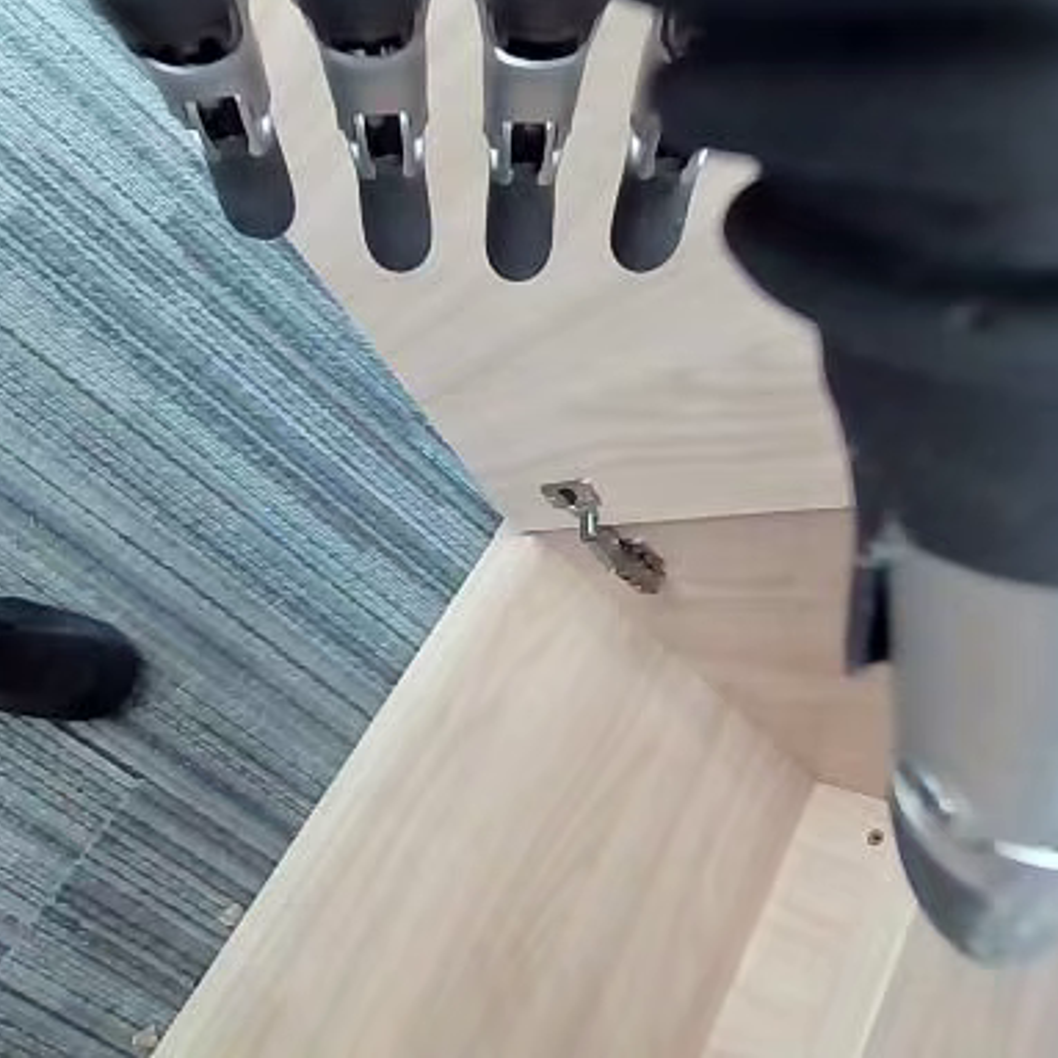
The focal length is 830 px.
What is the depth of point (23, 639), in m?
0.536
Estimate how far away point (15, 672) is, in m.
0.533
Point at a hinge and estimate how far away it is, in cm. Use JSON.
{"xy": [620, 553], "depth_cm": 57.2}
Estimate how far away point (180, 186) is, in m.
0.645
